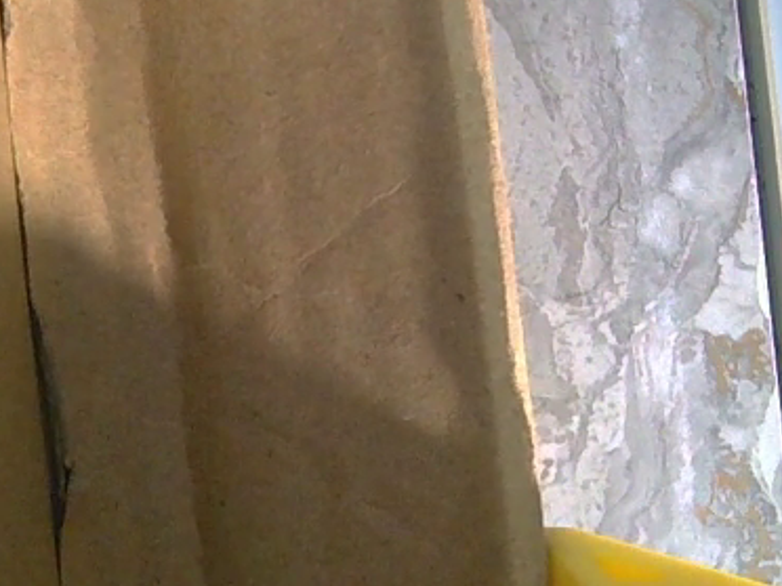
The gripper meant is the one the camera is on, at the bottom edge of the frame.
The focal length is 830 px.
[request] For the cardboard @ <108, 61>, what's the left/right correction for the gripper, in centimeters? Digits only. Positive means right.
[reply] -2.1
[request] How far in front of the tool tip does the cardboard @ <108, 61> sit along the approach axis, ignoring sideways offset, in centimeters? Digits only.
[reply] 1.9
